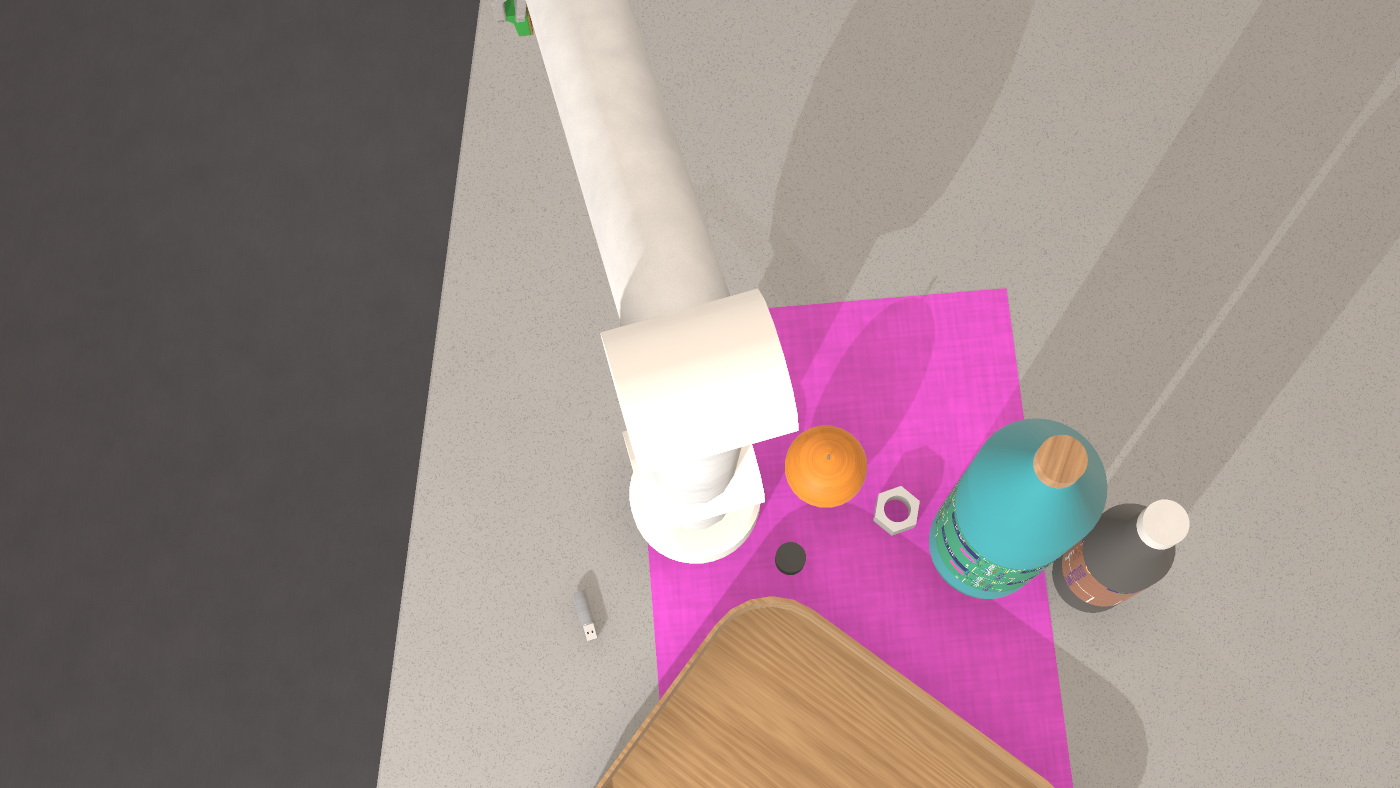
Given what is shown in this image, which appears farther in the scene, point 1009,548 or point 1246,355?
point 1246,355

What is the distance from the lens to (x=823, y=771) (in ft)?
4.228

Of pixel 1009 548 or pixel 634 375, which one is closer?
pixel 634 375

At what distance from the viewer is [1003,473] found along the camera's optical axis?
107.9cm

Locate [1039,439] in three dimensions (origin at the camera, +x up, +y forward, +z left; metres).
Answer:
(-0.029, 1.071, -0.213)

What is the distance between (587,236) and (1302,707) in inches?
26.33

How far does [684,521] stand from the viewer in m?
1.204

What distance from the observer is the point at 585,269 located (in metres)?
1.393

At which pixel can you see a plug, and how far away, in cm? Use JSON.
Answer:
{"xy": [585, 614], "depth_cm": 131.4}

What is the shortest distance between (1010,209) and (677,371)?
0.634 metres

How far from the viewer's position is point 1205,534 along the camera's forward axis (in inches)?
52.49

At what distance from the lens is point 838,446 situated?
1295 mm

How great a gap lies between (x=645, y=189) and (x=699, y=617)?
49.6cm

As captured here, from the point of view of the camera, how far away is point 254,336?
7.692 feet

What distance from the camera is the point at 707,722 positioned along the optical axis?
1299 mm

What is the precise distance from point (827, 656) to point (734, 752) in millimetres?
102

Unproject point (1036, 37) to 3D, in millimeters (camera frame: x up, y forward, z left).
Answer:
(300, 1439, -283)

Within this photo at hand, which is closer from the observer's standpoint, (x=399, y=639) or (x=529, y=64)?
(x=399, y=639)
